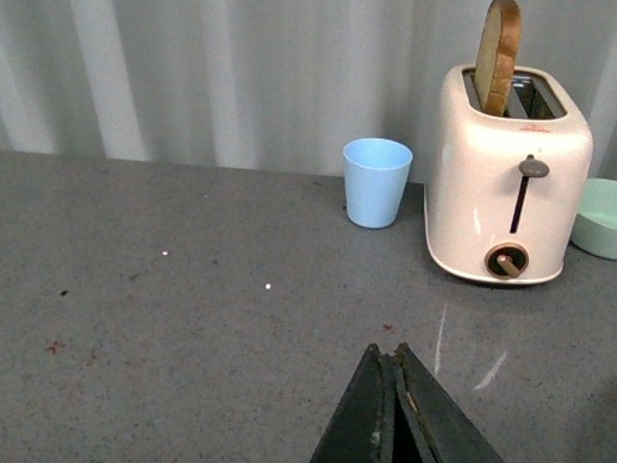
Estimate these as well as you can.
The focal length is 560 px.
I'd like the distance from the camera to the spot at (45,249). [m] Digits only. 0.60
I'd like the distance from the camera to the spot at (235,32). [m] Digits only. 0.67
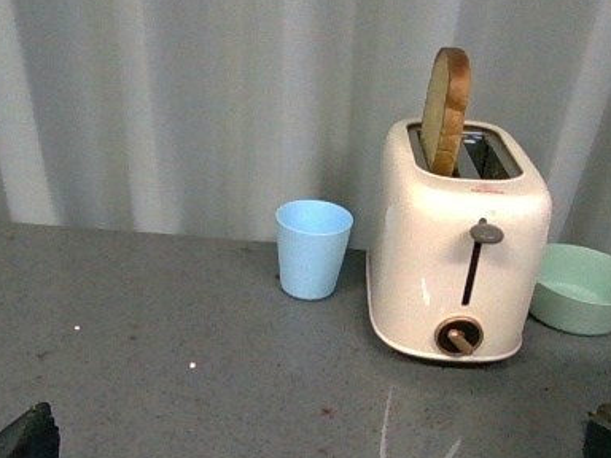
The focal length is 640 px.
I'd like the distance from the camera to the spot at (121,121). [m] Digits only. 0.73
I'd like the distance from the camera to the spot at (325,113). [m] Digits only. 0.71
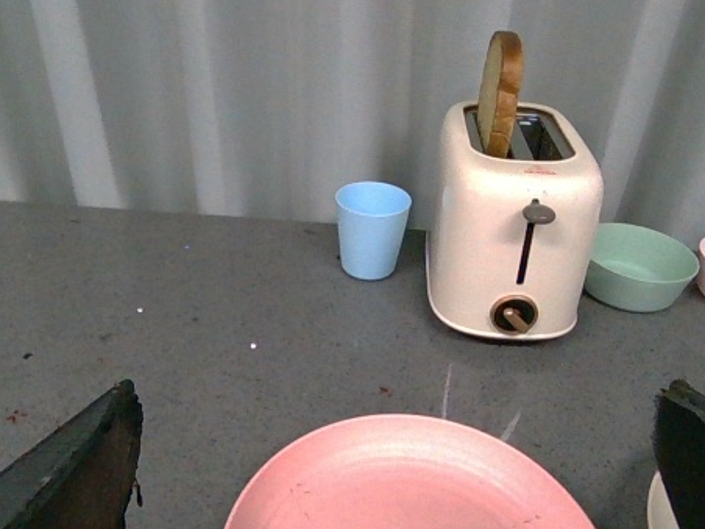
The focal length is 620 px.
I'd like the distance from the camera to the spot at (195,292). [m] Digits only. 0.62
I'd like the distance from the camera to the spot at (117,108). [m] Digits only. 0.73
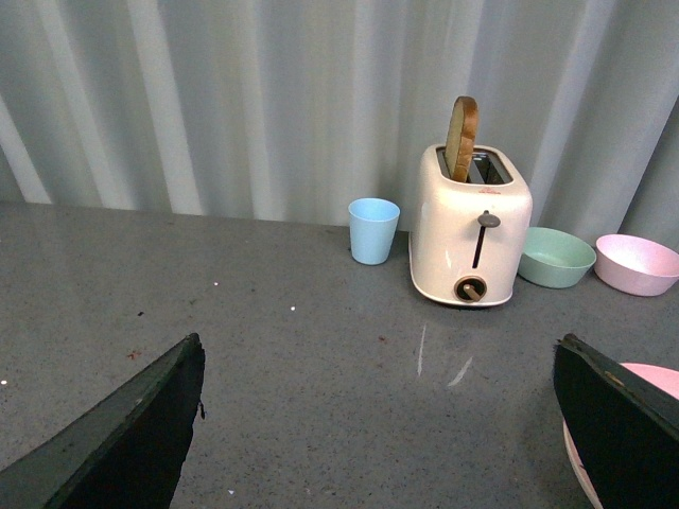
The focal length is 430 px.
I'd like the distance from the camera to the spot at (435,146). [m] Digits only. 0.63
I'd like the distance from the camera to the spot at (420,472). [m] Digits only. 0.36
